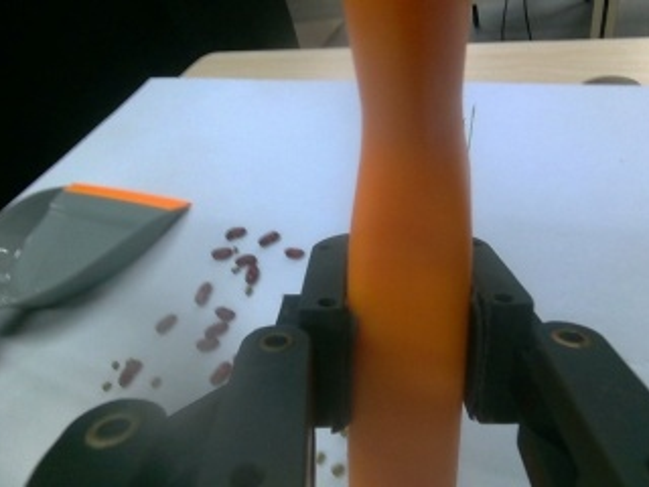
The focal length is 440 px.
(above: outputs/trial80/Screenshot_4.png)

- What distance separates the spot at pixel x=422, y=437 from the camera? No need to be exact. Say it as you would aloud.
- eighty-three millimetres
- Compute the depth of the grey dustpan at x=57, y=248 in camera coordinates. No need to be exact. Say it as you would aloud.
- four hundred nine millimetres
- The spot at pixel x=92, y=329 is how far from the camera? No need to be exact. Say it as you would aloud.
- three hundred thirty-one millimetres
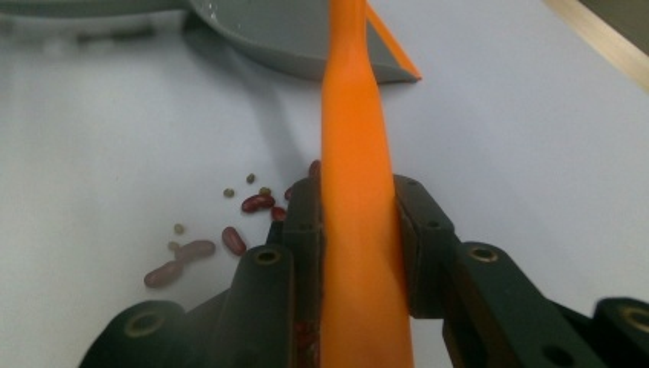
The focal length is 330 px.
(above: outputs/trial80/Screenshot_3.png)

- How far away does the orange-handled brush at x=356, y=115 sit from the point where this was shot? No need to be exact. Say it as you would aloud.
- ninety-two millimetres
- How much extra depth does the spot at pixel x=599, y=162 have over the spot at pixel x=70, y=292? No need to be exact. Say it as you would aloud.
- eighty-two millimetres
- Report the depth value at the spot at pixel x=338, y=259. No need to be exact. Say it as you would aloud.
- eighty millimetres
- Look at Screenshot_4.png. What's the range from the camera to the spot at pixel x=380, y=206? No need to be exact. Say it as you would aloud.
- seventy-six millimetres
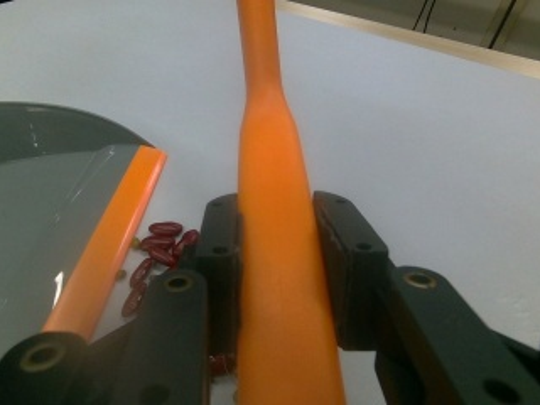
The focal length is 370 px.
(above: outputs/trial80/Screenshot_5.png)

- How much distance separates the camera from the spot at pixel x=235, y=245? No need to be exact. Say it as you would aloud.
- eighty millimetres
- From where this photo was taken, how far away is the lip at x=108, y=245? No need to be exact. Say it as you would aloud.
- one hundred sixty-nine millimetres
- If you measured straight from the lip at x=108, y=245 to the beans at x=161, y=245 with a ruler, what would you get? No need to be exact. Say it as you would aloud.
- twenty-five millimetres
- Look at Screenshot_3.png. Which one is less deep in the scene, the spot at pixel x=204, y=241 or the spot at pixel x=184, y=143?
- the spot at pixel x=204, y=241
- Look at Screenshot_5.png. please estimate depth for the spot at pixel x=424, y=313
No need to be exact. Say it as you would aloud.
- sixty-one millimetres
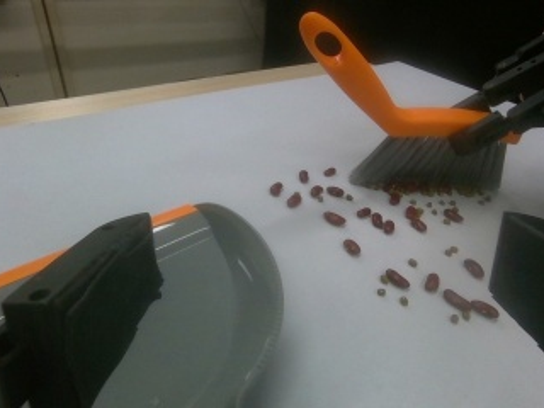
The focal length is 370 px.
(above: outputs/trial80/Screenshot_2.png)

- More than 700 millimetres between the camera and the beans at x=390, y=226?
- nope
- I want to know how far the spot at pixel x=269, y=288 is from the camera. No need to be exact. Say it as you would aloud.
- one hundred ninety-nine millimetres
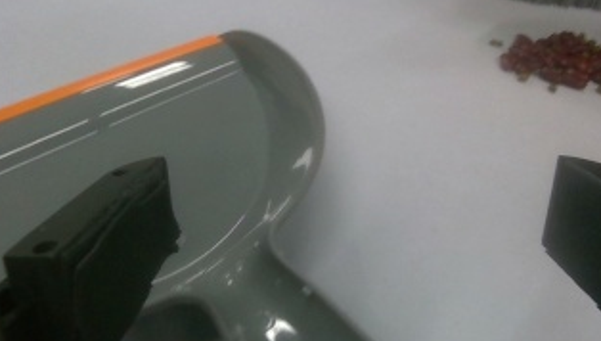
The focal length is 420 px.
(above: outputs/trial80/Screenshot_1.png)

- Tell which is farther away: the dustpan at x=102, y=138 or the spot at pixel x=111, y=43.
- the spot at pixel x=111, y=43
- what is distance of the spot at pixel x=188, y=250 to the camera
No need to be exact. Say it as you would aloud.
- one hundred sixty-three millimetres
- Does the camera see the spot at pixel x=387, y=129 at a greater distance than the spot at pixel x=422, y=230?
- yep
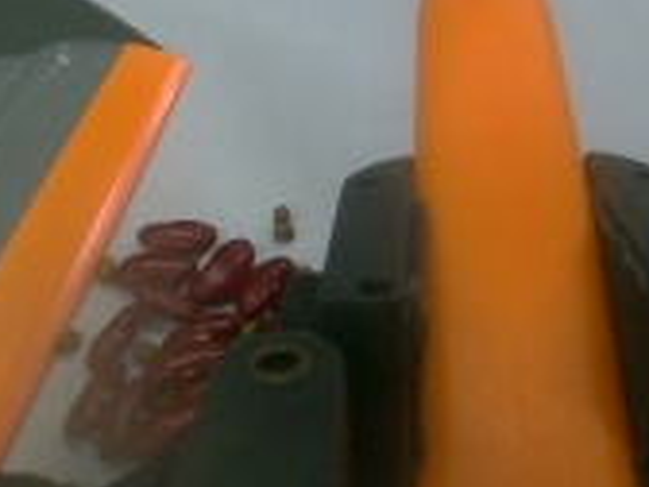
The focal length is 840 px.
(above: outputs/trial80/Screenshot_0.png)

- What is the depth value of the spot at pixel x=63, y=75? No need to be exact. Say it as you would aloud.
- two hundred twenty-seven millimetres
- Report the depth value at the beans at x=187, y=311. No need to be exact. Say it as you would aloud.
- one hundred seventy-five millimetres
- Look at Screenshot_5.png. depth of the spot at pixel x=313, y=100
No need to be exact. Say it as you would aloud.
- two hundred seventy-eight millimetres
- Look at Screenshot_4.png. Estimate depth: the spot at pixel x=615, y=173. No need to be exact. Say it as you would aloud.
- two hundred sixty-two millimetres
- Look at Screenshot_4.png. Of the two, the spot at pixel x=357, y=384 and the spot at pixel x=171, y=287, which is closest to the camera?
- the spot at pixel x=357, y=384
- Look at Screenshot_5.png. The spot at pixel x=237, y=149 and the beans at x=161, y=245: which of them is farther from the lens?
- the spot at pixel x=237, y=149
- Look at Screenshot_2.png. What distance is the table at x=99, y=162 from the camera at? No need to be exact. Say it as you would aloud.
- three hundred eleven millimetres
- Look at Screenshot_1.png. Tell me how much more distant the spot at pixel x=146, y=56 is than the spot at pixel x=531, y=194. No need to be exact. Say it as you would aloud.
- forty millimetres
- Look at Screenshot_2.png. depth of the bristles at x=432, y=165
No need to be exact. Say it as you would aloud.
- three hundred fourteen millimetres
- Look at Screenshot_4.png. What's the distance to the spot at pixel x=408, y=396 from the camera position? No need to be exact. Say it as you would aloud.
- eighty millimetres
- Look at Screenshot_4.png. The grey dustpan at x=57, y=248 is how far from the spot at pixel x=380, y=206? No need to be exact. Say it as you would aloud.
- four hundred fifteen millimetres
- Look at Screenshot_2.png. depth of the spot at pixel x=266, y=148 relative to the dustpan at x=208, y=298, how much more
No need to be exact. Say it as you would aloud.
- one hundred forty-eight millimetres
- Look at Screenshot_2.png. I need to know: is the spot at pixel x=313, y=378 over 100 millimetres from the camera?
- yep
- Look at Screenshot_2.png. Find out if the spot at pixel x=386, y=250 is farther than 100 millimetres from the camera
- yep
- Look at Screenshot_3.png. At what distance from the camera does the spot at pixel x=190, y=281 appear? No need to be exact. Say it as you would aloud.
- one hundred forty-nine millimetres
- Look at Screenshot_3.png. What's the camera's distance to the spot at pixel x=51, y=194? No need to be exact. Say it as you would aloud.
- one hundred sixty-four millimetres
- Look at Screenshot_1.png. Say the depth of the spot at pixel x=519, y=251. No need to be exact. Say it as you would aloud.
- one hundred seventy-one millimetres
